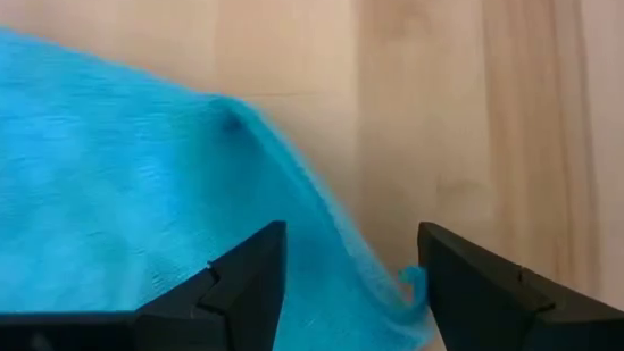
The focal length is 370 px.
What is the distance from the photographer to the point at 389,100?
126mm

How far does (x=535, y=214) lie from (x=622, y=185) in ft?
0.101

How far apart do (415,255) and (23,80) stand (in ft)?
0.472

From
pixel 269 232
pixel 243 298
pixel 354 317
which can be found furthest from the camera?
pixel 354 317

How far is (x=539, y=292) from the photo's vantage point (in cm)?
6.3

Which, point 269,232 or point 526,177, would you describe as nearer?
point 269,232

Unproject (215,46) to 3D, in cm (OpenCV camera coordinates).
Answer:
(-3.4, -4.6, 13.0)

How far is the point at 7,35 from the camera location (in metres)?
0.126

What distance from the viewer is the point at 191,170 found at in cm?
12.2

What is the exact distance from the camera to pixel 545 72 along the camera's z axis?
4.86 inches

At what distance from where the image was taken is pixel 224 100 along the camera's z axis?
0.397 ft

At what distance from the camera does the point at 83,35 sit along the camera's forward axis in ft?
0.435

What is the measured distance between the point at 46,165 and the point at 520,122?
160 mm

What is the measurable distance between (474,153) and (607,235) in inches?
2.06

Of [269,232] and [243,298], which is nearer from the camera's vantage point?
[243,298]

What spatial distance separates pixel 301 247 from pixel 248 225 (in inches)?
0.74

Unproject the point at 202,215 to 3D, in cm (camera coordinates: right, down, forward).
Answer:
(-3.6, 1.3, 12.1)

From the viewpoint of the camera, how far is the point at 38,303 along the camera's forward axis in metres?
0.123

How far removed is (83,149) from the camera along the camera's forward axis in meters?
0.122

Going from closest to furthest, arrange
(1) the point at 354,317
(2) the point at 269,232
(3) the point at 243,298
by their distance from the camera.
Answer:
(3) the point at 243,298 < (2) the point at 269,232 < (1) the point at 354,317

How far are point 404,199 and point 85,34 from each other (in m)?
0.128

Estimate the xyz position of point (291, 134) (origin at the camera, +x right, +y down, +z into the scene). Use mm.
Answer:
(-7, -14, 127)
